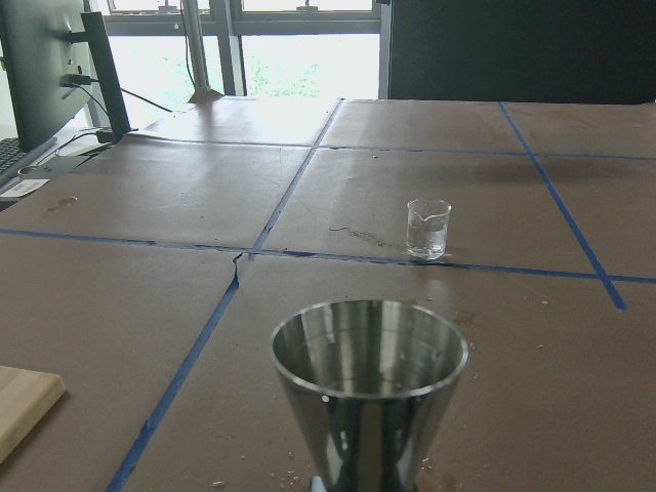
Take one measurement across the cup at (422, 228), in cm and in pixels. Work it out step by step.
True span ≈ 4.5 cm
Opposite edges: (407, 228), (446, 230)
Span in the image = √((446 - 407)² + (230 - 228)²) = 39 px
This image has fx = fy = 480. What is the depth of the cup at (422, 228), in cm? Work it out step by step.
Distance = focal length × true span / span in the image = 480 × 4.5 / 39 = 55.4 cm
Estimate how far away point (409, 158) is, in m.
0.858
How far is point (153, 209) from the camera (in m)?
0.691
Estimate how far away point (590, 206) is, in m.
0.674
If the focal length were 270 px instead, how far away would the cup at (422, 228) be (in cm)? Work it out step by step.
Distance = focal length × true span / span in the image = 270 × 4.5 / 39 = 31.2 cm
